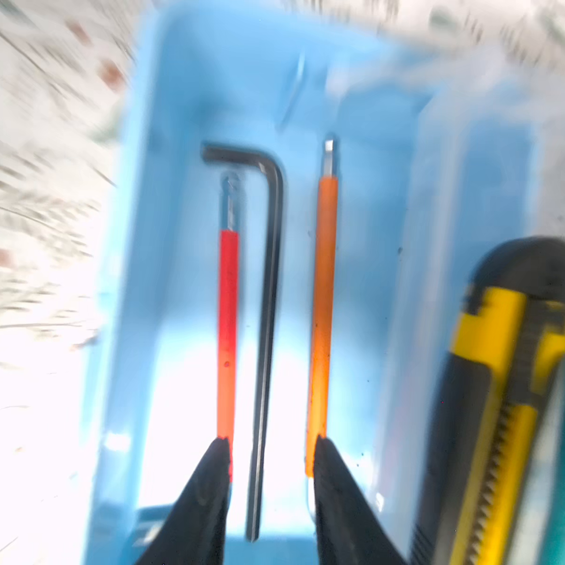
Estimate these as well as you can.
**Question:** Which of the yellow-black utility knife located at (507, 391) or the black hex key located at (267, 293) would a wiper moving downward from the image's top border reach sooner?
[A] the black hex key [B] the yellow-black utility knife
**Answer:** A

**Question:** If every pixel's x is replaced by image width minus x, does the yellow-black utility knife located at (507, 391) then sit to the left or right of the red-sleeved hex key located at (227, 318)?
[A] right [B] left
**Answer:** B

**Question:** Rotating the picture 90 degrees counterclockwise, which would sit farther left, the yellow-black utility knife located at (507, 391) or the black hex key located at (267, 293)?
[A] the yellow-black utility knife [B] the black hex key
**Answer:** B

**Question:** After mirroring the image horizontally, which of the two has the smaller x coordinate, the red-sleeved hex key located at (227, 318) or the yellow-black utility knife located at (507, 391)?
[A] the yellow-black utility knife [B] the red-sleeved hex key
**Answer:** A

